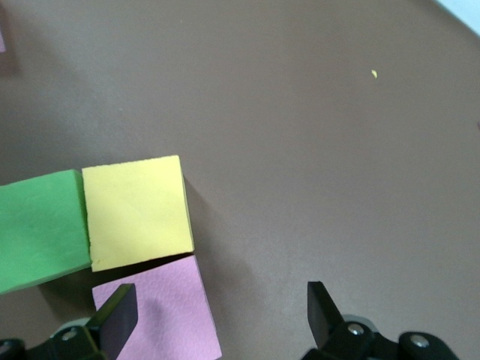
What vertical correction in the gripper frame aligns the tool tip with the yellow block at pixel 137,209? Up 4.0 cm
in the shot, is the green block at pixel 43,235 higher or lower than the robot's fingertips Higher
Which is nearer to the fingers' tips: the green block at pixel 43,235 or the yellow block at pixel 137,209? The yellow block
